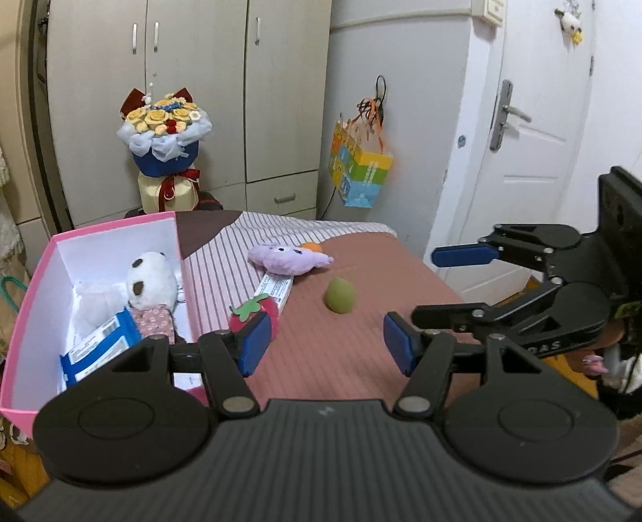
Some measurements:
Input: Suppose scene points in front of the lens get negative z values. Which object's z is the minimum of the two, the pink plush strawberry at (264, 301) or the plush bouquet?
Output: the plush bouquet
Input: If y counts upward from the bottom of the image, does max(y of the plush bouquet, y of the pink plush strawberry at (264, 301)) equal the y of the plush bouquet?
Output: yes
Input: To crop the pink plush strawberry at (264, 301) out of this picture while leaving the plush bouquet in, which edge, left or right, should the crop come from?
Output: right
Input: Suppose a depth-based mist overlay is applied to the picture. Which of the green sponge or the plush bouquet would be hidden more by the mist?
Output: the plush bouquet
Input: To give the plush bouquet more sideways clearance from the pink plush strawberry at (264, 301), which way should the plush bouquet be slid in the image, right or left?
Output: left
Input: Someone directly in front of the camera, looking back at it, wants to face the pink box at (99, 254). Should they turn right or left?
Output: right
